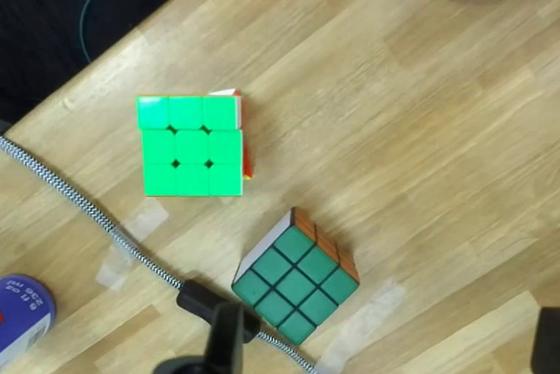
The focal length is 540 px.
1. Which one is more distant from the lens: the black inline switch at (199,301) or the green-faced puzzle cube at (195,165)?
the black inline switch
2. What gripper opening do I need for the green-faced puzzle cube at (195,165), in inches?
2.2 inches
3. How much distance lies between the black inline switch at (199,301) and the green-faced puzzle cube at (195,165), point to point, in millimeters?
100 millimeters
